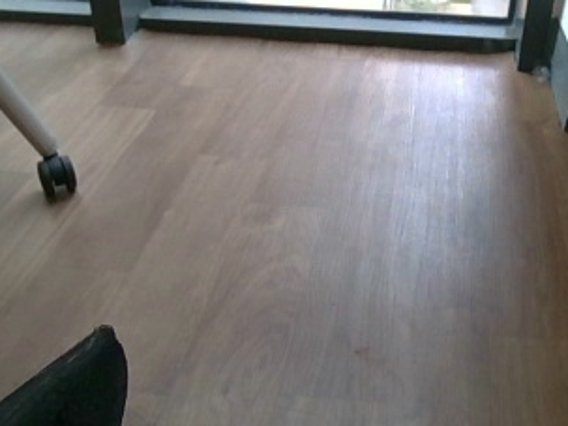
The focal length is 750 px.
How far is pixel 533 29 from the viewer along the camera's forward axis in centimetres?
136.7

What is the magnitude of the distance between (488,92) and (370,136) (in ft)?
0.92

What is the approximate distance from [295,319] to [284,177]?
0.989 feet

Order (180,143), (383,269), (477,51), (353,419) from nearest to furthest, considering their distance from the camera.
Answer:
(353,419) < (383,269) < (180,143) < (477,51)

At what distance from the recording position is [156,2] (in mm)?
1678

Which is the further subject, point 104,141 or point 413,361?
point 104,141

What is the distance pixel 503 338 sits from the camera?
759 mm

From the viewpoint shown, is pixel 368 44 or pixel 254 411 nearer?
pixel 254 411

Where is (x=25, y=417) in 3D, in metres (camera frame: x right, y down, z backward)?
(-0.027, 0.022, -0.082)

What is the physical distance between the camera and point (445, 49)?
1.52 m

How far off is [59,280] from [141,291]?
0.10 m

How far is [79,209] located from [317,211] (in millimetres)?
304

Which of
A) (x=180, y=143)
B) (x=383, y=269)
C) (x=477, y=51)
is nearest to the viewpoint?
(x=383, y=269)

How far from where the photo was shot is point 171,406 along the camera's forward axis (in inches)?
27.76

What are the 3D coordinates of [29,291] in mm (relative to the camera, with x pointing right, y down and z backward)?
(-277, 86, -849)

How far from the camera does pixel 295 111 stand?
4.042ft

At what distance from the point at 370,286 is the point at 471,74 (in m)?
0.69

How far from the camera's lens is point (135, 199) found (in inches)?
39.31

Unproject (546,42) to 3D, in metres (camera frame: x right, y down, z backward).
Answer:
(0.498, -0.324, -1.373)

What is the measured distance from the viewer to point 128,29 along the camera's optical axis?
1.56 m

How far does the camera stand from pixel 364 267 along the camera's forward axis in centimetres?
86.5

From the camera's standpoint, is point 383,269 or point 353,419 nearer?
point 353,419

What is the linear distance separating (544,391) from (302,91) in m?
0.74
